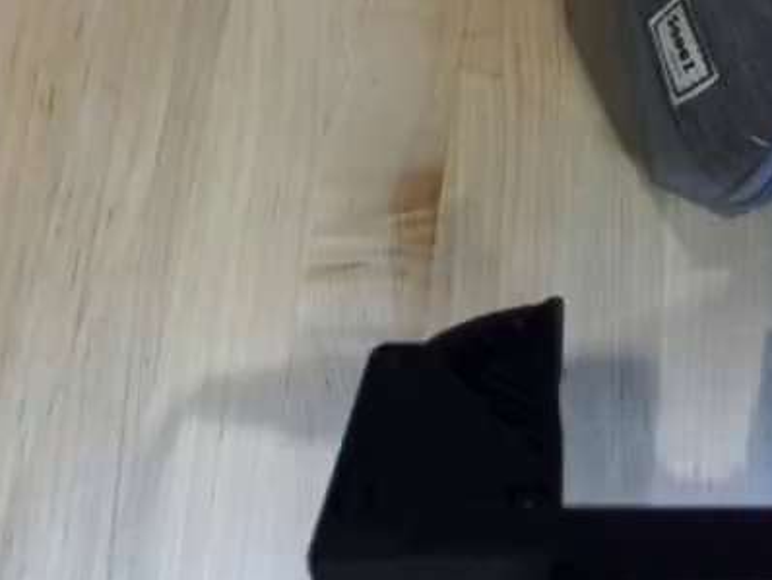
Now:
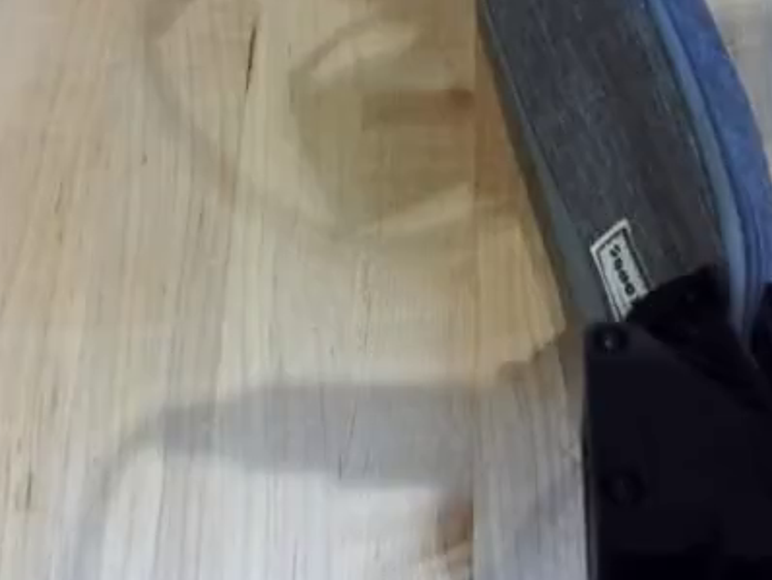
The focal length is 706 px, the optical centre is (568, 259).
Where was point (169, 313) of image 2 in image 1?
out of view
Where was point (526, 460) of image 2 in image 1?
[496, 146]
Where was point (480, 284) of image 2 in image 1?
out of view
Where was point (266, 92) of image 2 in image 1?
out of view
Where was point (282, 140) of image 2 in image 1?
out of view
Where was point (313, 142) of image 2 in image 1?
out of view
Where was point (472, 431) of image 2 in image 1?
[448, 114]
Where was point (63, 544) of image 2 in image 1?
[75, 148]
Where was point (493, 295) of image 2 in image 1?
[482, 1]
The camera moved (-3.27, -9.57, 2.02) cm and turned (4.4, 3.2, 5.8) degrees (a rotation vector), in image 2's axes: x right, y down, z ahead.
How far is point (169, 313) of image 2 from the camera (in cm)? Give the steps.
Match in image 1: out of view, so can't triangulate
Depth by eye ~ 26.0 cm
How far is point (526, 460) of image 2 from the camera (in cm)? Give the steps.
Match in image 1: (496, 146)
Lens distortion: small
Corrected for the turn = (496, 146) rotated by (-4.4, -3.2, -5.8) degrees = (448, 210)
Shift in y = 210 - 460 = -250 px
Pixels from centre = 210 - 259 = -49 px
Depth = (focal length * move down - pixels from centre * move ahead) / shift = (706 * (-9.57) - (-49) * 2.02) / (-250) = (-6756.42 - (-98.98)) / (-250) = -6657.44 / (-250) = 26.6 cm
